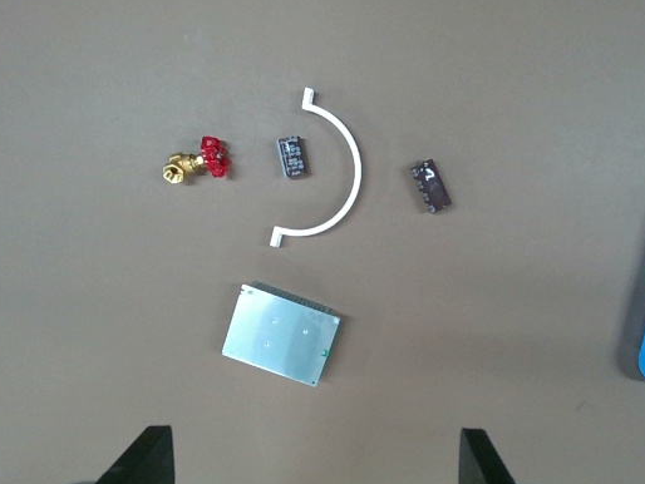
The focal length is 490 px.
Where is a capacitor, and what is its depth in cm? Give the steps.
Location: (294, 161)
Opposite edges: (289, 136), (297, 177)
Size in the image = √((297 - 289)² + (177 - 136)²) = 42 px
Actual size ≈ 4.9 cm
Distance = focal length · actual size / size in the image = 490 · 4.9 / 42 = 57.2 cm
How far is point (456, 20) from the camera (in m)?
0.581
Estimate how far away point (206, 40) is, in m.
0.599
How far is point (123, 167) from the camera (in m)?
0.630
